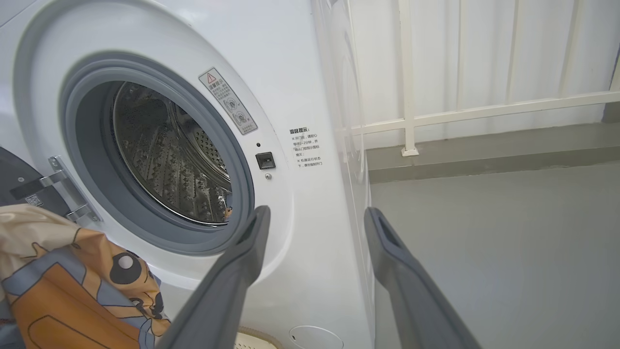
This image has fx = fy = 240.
- how far away is the spot at pixel <468, 175> from the camera in this shot
Give it in meters.
- 0.885 m
- how far away is the spot at pixel <109, 151> from the camera in this shot
Give it in meters.
- 0.416 m
- how far away is the spot at pixel <91, 54> from the camera in this shot
Give it in meters.
- 0.271 m
- how far away is the spot at pixel <71, 167> from the camera in this shot
Give it in meters.
- 0.382 m
- how far away is the spot at pixel <469, 313> from the camera in this shot
Give it in meters.
- 0.477 m
- how far away is the spot at pixel <329, 337> from the camera in this shot
Give it in meters.
- 0.418 m
- what's the real distance the spot at pixel <468, 175> to the spot at pixel <91, 54>
Give it in meters.
- 1.073 m
- Is the spot at pixel <357, 217> in excess of 0.2 m from the lens?
- Yes
